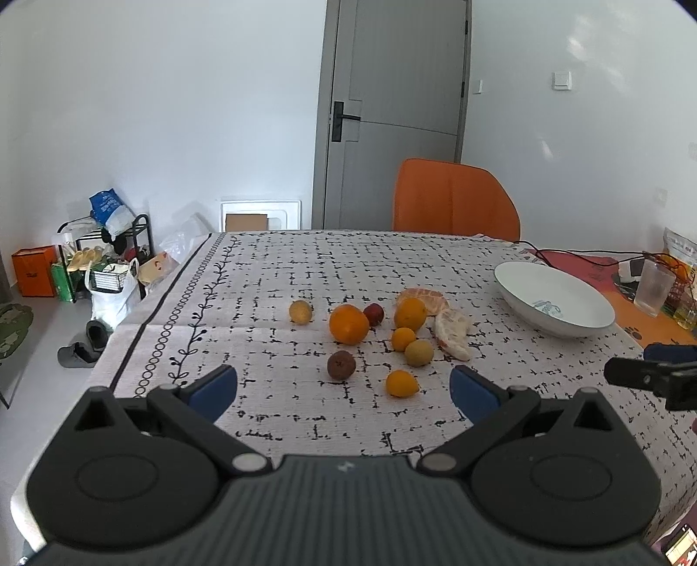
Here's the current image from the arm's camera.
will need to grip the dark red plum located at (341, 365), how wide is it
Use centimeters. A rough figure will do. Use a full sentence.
The estimated width of the dark red plum located at (341, 365) is 3 centimeters.
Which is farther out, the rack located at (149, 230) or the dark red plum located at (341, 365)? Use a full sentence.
Comparing how far the rack located at (149, 230) and the dark red plum located at (341, 365) are from the camera, the farther is the rack.
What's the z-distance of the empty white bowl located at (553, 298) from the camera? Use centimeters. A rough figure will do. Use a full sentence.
In camera coordinates, the empty white bowl located at (553, 298) has a depth of 45 centimeters.
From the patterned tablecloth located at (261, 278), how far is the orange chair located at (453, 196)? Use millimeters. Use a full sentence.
Measured in 3D, the distance from the patterned tablecloth located at (261, 278) to the orange chair located at (453, 196) is 766 millimeters.
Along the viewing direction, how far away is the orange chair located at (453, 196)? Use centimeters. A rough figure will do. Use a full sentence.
The orange chair located at (453, 196) appears at a camera distance of 98 centimeters.
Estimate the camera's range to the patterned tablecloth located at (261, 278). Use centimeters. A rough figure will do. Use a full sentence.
The distance between the lens and the patterned tablecloth located at (261, 278) is 45 centimeters.
